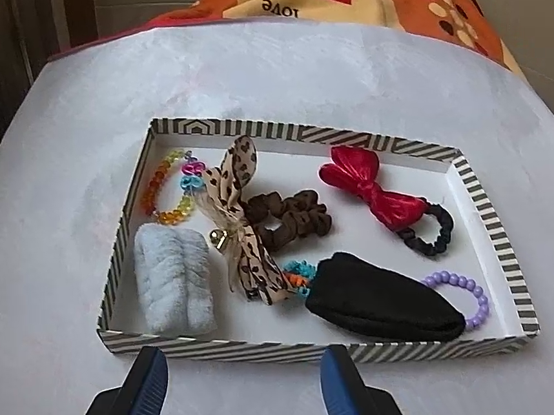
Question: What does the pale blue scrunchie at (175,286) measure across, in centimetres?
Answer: 5.0

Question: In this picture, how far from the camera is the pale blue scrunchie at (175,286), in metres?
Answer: 0.247

